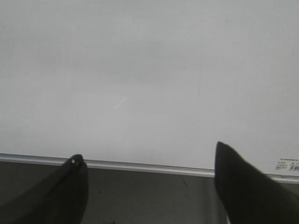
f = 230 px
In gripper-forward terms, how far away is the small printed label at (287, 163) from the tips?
About 23.5 cm.
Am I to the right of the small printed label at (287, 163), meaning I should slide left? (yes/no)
No.
